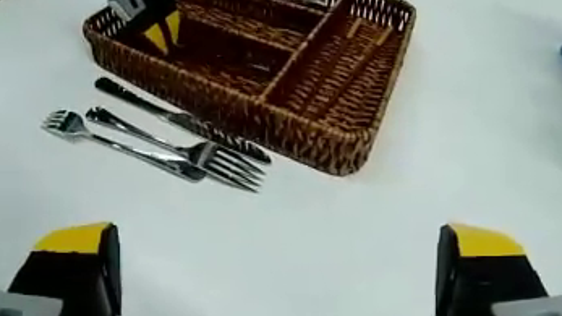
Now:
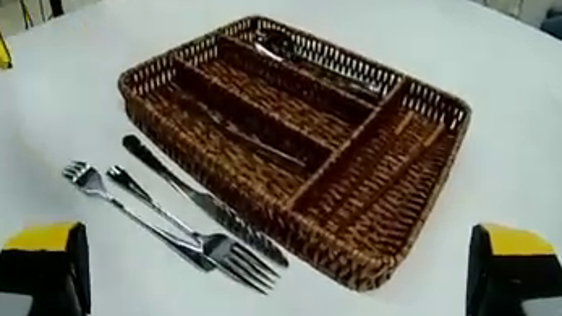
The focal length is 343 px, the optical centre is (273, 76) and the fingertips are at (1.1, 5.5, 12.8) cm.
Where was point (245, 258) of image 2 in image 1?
[230, 160]
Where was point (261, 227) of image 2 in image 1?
[239, 131]
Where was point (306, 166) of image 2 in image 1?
[271, 69]
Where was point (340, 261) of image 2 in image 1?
[318, 145]
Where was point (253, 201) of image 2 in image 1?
[228, 104]
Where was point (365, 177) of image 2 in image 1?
[326, 76]
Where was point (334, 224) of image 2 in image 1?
[305, 118]
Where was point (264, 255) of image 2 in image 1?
[247, 156]
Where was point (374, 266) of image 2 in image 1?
[350, 141]
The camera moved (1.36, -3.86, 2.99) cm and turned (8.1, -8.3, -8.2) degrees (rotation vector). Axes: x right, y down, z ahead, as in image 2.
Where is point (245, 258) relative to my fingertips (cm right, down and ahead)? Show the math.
Same point in image 1: (230, 160)
Lens distortion: too large to triangulate
Depth ≈ 25.5 cm
Right of the camera ≈ -2.3 cm
Down from the camera ≈ 15.2 cm
From the fingertips = (right, down, depth) − fingertips = (-2.3, 15.2, 25.5) − (1.1, 5.5, 12.8) = (-3.4, 9.7, 12.7) cm
Would closing now pinch that exact spot? no
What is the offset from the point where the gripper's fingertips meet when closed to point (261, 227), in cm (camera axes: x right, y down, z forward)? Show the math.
Same point in image 1: (239, 131)
Lens distortion: too large to triangulate
Depth ≈ 27.9 cm
Right of the camera ≈ -1.1 cm
Down from the camera ≈ 13.3 cm
From the fingertips = (right, down, depth) − fingertips = (-1.1, 13.3, 27.9) − (1.1, 5.5, 12.8) = (-2.2, 7.8, 15.1) cm
Would closing now pinch that exact spot? no
